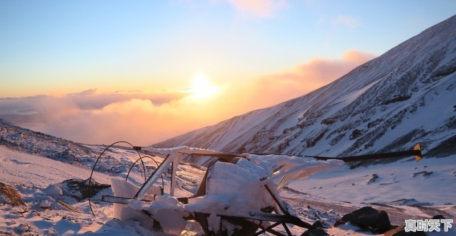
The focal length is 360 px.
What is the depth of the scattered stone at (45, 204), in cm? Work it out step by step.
Opposite edges: (38, 204), (52, 204)
True size ≈ 31.7 cm
Size in the image = 52 - 38 = 14 px
Depth = focal length × true size / size in the image = 360 × 31.7 / 14 = 815.1 cm
